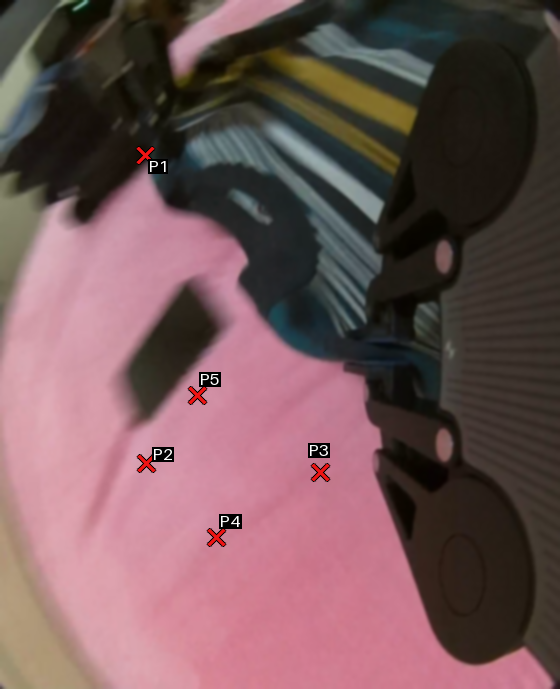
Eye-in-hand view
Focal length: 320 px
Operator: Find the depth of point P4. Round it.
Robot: Around 0.27 m.
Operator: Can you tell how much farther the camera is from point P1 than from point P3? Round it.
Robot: Around 0.16 m.
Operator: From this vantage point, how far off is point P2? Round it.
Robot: Around 0.33 m.
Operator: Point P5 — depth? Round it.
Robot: Around 0.29 m.
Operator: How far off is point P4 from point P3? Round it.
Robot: Around 0.14 m.
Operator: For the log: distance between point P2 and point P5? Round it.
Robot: Around 0.12 m.
